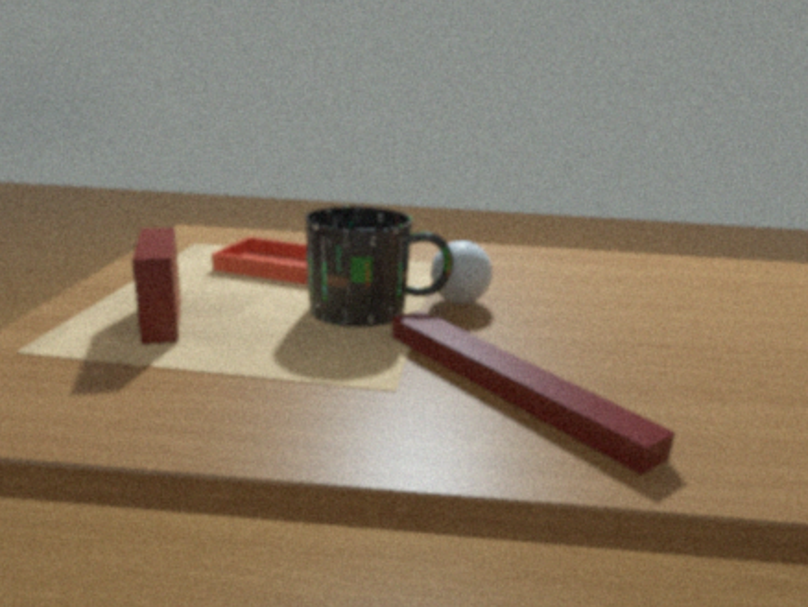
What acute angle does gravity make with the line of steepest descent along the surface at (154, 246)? 90°
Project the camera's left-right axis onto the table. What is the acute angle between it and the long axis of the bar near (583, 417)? 52°
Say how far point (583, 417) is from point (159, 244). 36.7cm
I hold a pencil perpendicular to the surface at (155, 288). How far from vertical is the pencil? 90°
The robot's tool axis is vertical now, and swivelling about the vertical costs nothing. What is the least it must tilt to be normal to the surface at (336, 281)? 88°
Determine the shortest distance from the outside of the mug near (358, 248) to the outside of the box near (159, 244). 11.3cm
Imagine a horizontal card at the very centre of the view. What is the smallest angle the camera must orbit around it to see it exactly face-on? 70°
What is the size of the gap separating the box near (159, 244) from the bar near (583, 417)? 17.7cm
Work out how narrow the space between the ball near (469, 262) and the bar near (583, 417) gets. 6.2cm
